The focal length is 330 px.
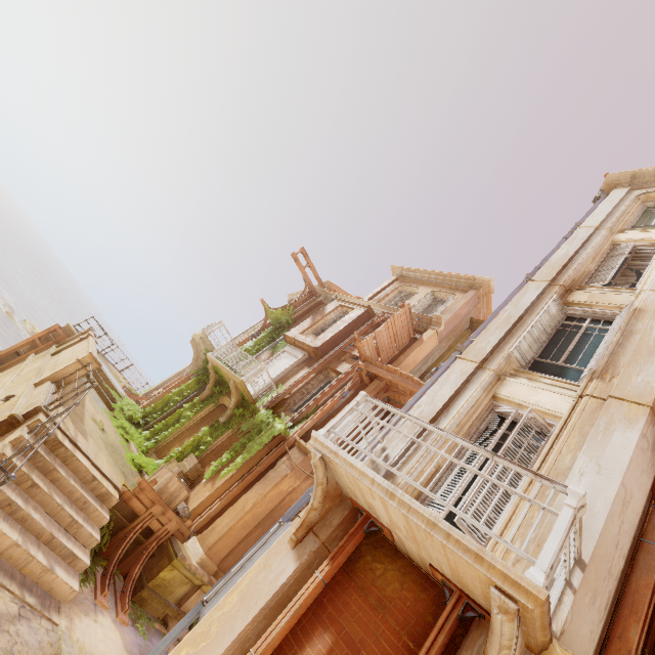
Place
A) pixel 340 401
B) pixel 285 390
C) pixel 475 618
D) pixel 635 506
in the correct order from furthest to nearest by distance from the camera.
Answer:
pixel 285 390, pixel 340 401, pixel 635 506, pixel 475 618

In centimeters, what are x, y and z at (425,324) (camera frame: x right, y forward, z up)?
(467, 1564, 12)

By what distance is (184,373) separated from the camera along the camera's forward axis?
1938cm

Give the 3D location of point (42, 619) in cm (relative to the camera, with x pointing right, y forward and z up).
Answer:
(-455, 523, -467)

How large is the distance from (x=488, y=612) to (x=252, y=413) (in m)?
11.2

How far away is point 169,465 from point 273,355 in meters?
6.90

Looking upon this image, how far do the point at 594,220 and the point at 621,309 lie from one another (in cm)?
533

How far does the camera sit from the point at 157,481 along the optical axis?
8625mm

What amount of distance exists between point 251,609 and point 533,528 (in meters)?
3.78

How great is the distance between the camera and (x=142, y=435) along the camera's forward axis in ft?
45.5

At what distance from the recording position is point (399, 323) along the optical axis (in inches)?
569

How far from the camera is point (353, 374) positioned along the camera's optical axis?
14.4m

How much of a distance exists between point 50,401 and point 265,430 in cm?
648

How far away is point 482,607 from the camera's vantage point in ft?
11.6

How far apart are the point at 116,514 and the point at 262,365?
21.9 ft

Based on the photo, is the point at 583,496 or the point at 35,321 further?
the point at 35,321

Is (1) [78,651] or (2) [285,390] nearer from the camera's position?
(1) [78,651]

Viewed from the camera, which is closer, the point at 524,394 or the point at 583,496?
the point at 583,496

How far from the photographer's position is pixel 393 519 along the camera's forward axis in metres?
4.17

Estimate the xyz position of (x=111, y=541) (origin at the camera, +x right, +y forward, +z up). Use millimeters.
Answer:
(-5318, 8047, -5268)

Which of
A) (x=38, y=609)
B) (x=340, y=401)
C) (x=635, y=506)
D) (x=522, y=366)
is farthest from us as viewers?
(x=340, y=401)

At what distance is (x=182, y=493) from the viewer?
31.2ft

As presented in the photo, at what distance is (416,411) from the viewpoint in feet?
21.8
